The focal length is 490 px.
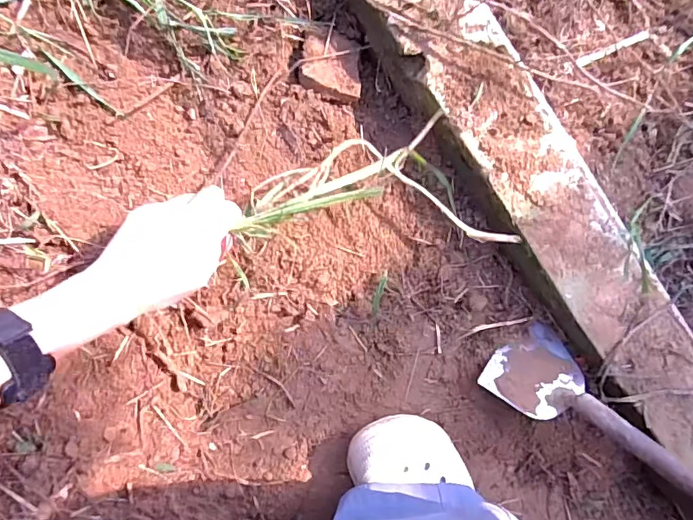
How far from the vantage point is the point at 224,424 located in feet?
1.582

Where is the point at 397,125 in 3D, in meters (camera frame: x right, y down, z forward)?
(0.052, -0.139, 0.512)

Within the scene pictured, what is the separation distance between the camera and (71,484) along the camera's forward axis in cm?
44.9

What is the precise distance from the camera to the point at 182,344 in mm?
473

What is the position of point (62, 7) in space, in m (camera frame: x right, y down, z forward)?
(-0.264, -0.235, 0.455)

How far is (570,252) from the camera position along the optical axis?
459 mm

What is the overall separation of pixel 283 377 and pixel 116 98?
1.015ft

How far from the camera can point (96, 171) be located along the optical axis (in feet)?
1.490

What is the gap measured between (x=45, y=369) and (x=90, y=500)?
0.215 m

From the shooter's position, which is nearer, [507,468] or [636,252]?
[636,252]

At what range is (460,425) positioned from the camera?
505mm

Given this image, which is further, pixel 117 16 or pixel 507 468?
pixel 507 468

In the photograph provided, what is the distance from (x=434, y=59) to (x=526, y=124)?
10.2cm

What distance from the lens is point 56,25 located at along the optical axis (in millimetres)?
452

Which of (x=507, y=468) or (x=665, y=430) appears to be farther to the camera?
(x=507, y=468)

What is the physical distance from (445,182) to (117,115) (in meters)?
0.319

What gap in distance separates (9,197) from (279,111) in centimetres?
25.2

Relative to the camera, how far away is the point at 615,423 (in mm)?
420

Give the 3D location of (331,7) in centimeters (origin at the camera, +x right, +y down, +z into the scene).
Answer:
(-1.4, -24.4, 47.9)

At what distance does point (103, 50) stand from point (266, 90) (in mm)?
156

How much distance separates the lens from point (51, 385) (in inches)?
17.36
